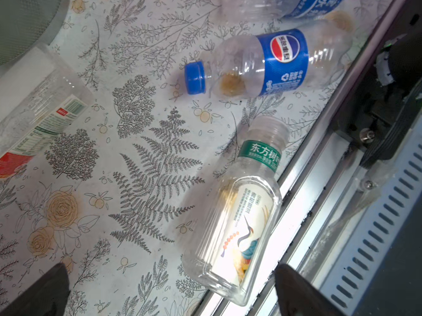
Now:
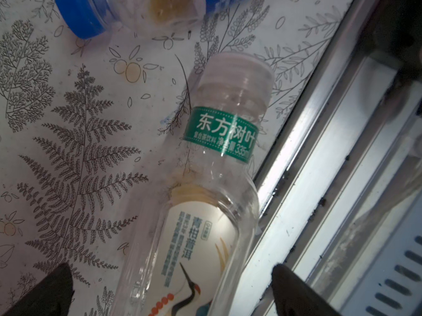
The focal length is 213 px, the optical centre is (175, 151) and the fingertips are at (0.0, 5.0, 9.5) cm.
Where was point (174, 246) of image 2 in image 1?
[241, 205]
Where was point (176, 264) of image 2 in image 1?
[242, 215]
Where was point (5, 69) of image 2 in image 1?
[124, 99]
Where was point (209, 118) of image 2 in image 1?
[258, 146]
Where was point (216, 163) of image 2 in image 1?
[262, 168]
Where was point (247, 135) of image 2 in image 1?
[276, 158]
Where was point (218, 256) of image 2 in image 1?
[263, 215]
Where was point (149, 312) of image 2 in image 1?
[225, 240]
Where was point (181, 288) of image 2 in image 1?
[244, 229]
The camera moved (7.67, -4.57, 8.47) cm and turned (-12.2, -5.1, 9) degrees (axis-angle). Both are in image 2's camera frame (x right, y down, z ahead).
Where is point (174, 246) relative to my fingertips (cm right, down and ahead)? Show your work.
Same point in image 1: (241, 205)
Lens distortion: small
Corrected for the turn = (241, 205) rotated by (12.2, 5.1, -9) degrees = (265, 147)
Disparity in y = 147 - 246 = -99 px
Pixels from centre = 147 - 151 = -4 px
Depth = (focal length × move down - pixels from centre × move ahead) / disparity = (213 × (-4.57) - (-4) × 8.47) / (-99) = (-973.41 - (-33.88)) / (-99) = -939.53 / (-99) = 9.5 cm
Right of the camera ≈ 0.0 cm
Down from the camera ≈ 3.9 cm
Offset = (right, down, depth) - fingertips = (0.0, 3.9, 9.5) - (0.0, 5.0, 9.5) = (0.0, -1.1, 0.0) cm
Between the fingers? maybe
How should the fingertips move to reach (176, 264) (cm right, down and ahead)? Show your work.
Same point in image 1: (242, 215)
Lens distortion: small
Corrected for the turn = (242, 215) rotated by (12.2, 5.1, -9) degrees = (266, 157)
Disparity in y = 157 - 264 = -107 px
Pixels from centre = 157 - 151 = 6 px
Depth = (focal length × move down - pixels from centre × move ahead) / disparity = (213 × (-4.57) - 6 × 8.47) / (-107) = (-973.41 - 50.82) / (-107) = -1024.23 / (-107) = 9.6 cm
Right of the camera ≈ 0.1 cm
Down from the camera ≈ 4.7 cm
Offset = (right, down, depth) - fingertips = (0.1, 4.7, 9.6) - (0.0, 5.0, 9.5) = (0.1, -0.3, 0.1) cm
Between the fingers? yes
